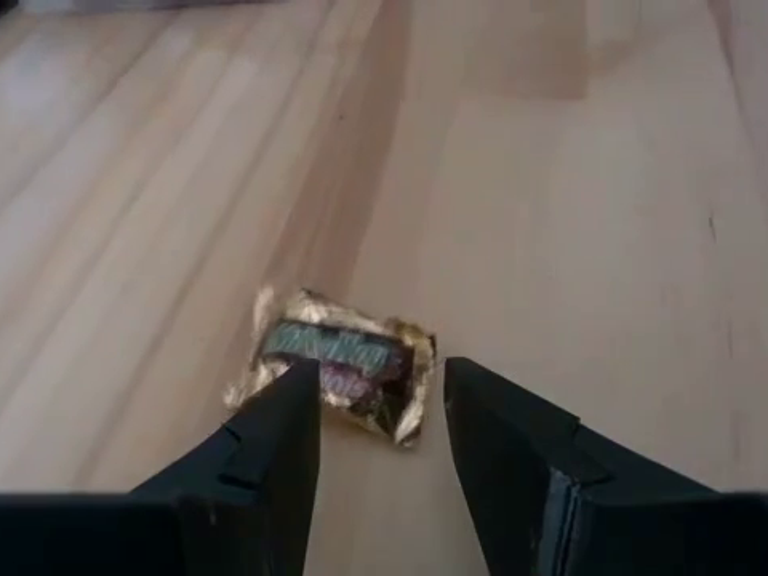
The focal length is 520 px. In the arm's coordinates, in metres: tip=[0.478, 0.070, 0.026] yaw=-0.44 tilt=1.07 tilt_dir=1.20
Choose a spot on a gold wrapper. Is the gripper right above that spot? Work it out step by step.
Gold wrapper: pixel (373, 352)
Going straight down, the gripper lands at: (380, 413)
Offset right in the picture ~ 0.000 m
Offset up in the picture ~ 0.013 m
Picture right, in the arm's axes = (cos(yaw), sin(yaw)) = (cos(-0.44), sin(-0.44)) = (0.905, -0.426)
Picture up, in the arm's axes = (-sin(yaw), cos(yaw)) = (0.426, 0.905)
Move = offset right * picture right + offset up * picture up = 0.000 * (0.905, -0.426) + 0.013 * (0.426, 0.905) = (0.006, 0.012) m
Target = tip + move = (0.478, 0.070) + (0.006, 0.012) = (0.484, 0.082) m
Length of the move = sqrt(0.006**2 + 0.012**2) = 0.013 m
Lined up (within 0.02 m)? 0.013 < 0.02, so yes
